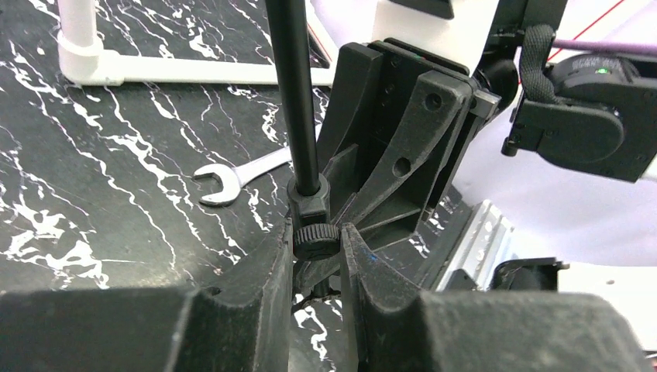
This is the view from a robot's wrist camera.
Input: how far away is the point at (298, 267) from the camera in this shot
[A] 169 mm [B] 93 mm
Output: A
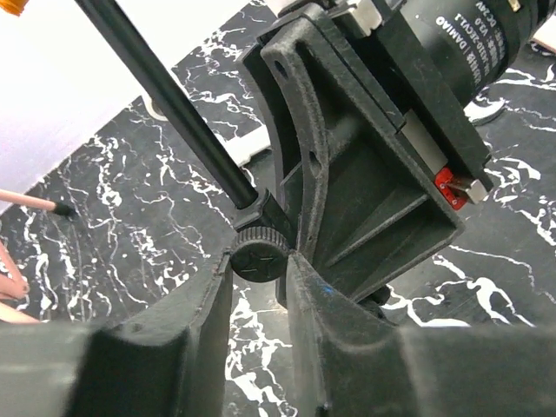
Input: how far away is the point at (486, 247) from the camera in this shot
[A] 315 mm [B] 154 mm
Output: A
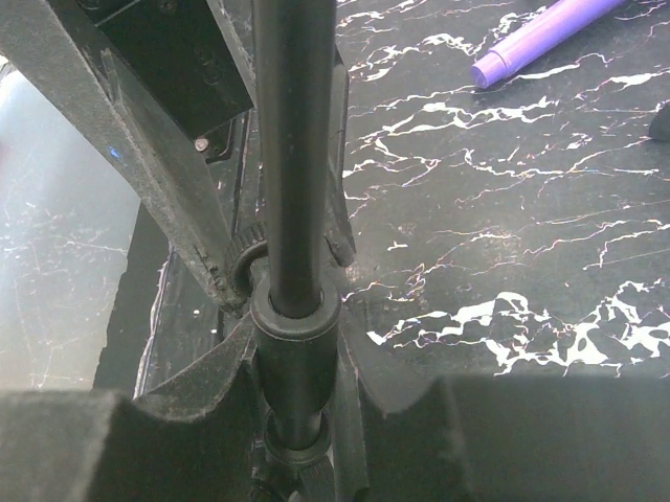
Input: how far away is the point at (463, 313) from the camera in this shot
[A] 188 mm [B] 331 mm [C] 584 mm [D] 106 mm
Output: B
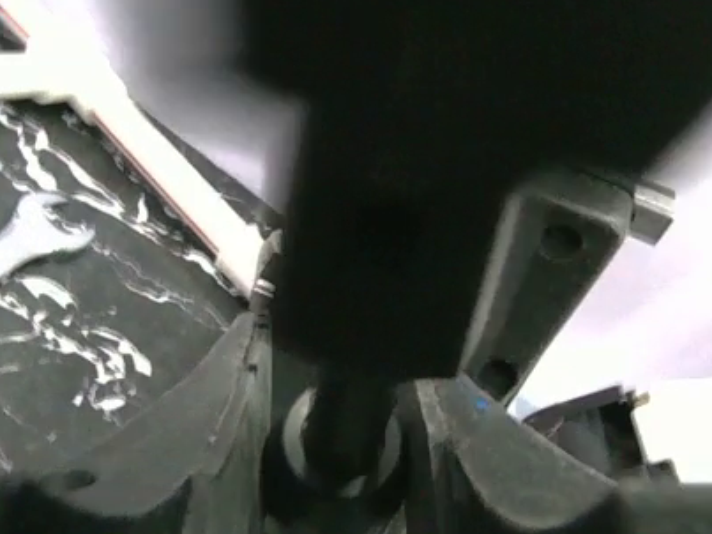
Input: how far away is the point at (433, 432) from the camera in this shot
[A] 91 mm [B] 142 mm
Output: A
